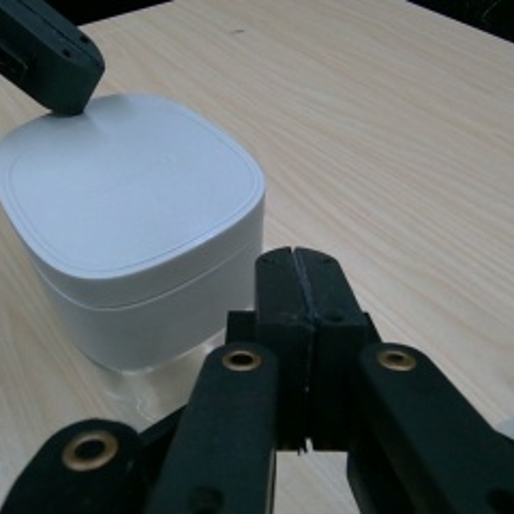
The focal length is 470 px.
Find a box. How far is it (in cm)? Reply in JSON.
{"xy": [131, 219], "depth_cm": 13.3}
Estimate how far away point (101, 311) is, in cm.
12.8
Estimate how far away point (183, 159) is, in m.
0.15
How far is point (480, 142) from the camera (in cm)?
36.0
